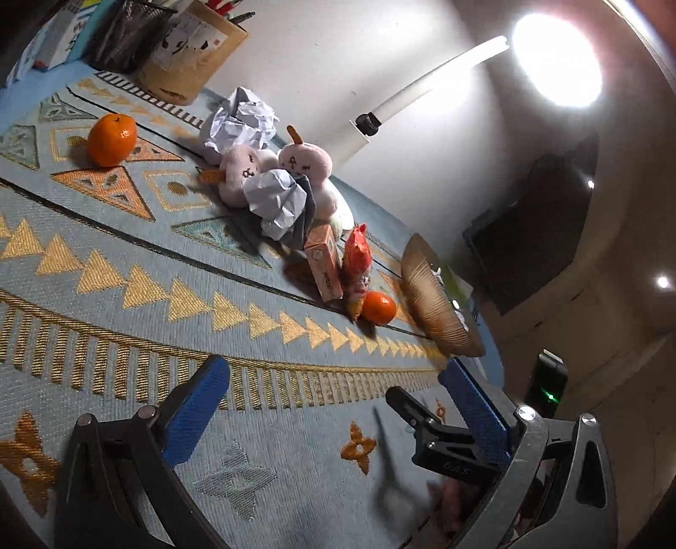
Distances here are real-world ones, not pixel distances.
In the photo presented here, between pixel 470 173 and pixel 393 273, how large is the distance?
32.5cm

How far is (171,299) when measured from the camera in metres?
0.119

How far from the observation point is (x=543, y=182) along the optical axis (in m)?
0.441

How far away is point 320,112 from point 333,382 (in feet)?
1.255

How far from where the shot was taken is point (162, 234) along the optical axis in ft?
0.436

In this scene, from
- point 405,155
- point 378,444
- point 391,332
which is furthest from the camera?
point 405,155

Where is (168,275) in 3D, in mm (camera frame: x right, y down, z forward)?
(-94, -4, 125)

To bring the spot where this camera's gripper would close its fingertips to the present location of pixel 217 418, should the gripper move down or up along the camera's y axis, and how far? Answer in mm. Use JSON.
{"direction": "down", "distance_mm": 31}

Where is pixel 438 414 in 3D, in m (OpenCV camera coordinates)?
(0.137, 0.174, 0.292)

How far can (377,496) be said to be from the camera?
14.1cm

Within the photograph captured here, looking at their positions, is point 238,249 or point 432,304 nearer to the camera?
point 238,249

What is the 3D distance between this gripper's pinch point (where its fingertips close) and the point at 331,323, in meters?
0.096

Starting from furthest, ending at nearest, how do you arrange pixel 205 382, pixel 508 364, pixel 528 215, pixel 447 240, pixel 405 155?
pixel 508 364
pixel 447 240
pixel 528 215
pixel 405 155
pixel 205 382

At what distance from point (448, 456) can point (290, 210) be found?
20.6cm

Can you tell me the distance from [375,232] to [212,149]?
0.391 meters

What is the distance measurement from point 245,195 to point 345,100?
28.7 centimetres

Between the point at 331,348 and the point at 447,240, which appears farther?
the point at 447,240

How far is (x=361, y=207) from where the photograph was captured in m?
0.520

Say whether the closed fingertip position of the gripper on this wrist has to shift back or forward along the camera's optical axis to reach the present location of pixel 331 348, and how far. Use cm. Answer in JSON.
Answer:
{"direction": "forward", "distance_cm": 7.7}

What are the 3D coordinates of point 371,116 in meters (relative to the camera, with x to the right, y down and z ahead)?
(0.052, -0.238, 0.315)

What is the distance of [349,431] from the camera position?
0.542 feet

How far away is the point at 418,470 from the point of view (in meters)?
0.192

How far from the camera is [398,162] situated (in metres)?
0.462

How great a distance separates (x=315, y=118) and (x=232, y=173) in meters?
0.252

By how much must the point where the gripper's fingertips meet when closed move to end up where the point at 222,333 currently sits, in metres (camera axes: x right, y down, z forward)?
(-0.063, -0.006, 0.005)

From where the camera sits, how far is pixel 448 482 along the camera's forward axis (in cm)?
19.8

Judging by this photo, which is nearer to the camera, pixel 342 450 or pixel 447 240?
pixel 342 450
